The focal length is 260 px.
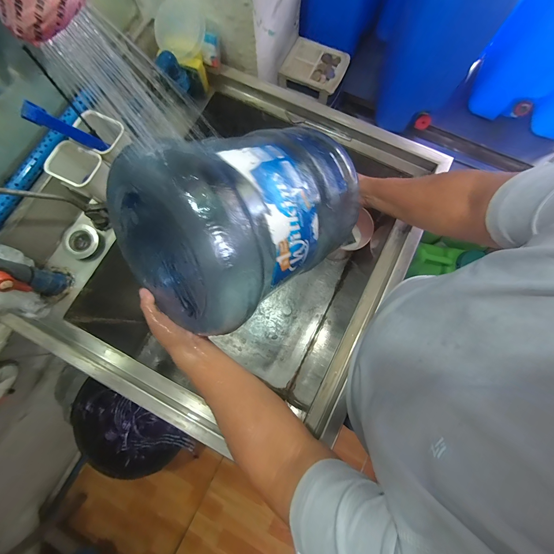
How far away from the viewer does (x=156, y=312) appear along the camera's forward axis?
394 millimetres

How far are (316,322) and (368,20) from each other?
0.92 m

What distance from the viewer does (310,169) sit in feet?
1.24

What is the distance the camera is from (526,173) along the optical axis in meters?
0.28

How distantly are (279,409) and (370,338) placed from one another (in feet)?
0.59

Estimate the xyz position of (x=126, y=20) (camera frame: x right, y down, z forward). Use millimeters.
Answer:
(-317, -539, 540)

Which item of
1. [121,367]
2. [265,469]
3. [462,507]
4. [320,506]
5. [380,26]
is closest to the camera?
[462,507]

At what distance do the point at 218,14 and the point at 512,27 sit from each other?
72.1 centimetres

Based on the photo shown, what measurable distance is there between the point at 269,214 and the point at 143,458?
0.91m

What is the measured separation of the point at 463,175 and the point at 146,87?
56.8 cm

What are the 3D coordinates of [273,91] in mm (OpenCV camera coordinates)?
(-8, -419, 582)

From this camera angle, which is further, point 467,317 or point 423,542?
point 467,317

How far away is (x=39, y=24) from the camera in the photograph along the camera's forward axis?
0.541 feet

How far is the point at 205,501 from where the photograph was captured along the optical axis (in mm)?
1191

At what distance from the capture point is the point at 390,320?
1.290 feet

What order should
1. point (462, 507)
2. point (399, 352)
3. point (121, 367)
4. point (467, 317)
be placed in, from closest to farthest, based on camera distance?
point (462, 507) < point (467, 317) < point (399, 352) < point (121, 367)

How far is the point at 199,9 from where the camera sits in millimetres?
520

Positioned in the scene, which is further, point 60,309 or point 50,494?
point 50,494

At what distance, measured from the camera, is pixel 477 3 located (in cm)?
61.4

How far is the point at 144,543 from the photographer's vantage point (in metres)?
1.14

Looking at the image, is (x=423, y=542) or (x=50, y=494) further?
(x=50, y=494)

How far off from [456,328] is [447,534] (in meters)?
0.18

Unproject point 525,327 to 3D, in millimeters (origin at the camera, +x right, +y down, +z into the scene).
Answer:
(199, 41, 206)
